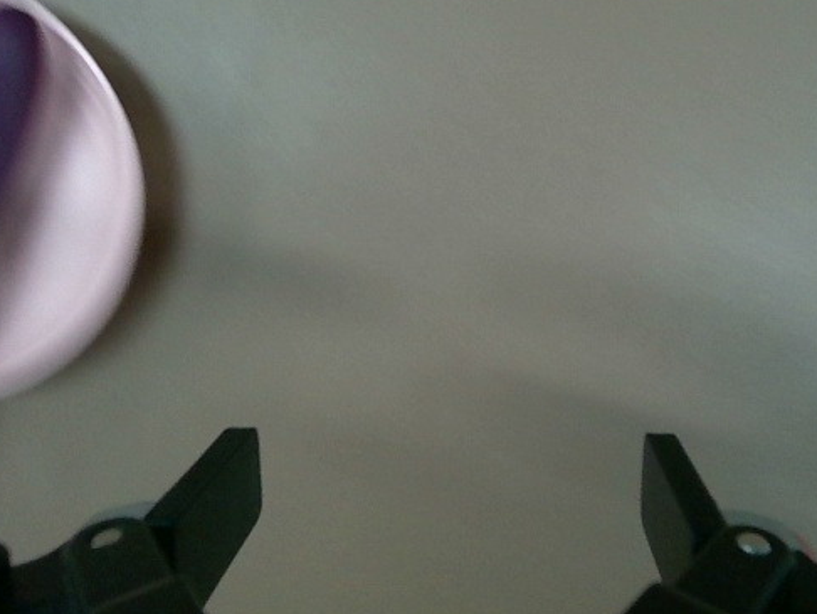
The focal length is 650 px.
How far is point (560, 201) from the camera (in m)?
0.330
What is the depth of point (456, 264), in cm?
33.0
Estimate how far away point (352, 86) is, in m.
0.323
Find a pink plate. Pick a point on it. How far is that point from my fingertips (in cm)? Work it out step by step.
Where the fingertips would meet: pixel (451, 470), depth ≈ 16.4 cm
Pink plate: pixel (41, 280), depth ≈ 31.6 cm
Forward = object depth − fingertip depth = 31.6 − 16.4 = 15.2 cm
Right of the fingertips ≈ -21.1 cm
Down from the fingertips ≈ -3.5 cm
Straight-line distance = √(forward² + right² + down²) = √(15.2² + (-21.1)² + (-3.5)²) = 26.2 cm
